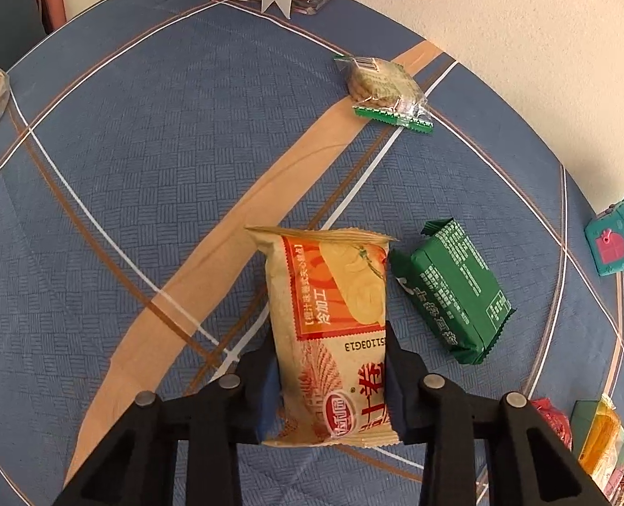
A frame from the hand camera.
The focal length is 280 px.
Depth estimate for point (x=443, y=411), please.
6.0 centimeters
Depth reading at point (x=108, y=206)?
12.2 centimeters
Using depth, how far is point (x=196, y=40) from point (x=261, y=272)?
20.4 centimeters
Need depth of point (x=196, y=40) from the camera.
17.1 centimeters
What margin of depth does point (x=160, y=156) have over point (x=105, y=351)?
3.5 centimeters
